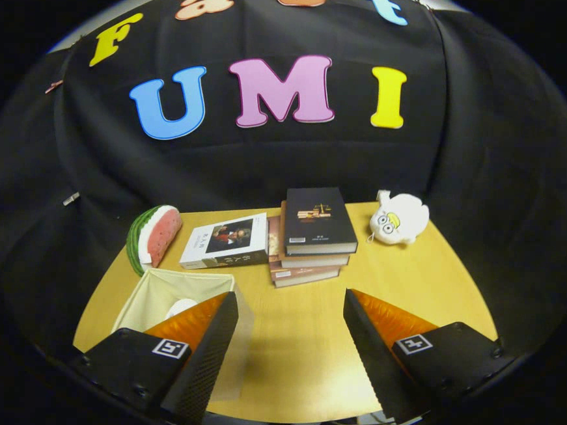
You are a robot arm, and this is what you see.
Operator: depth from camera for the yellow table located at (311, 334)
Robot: 0.369 meters.
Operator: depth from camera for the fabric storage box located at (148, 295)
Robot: 0.335 meters.
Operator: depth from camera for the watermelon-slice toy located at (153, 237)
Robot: 0.552 meters.
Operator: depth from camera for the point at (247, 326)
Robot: 0.359 meters.
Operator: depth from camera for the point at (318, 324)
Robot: 0.390 meters.
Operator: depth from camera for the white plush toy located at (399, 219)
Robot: 0.540 meters.
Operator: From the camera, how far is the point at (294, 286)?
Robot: 0.493 meters.
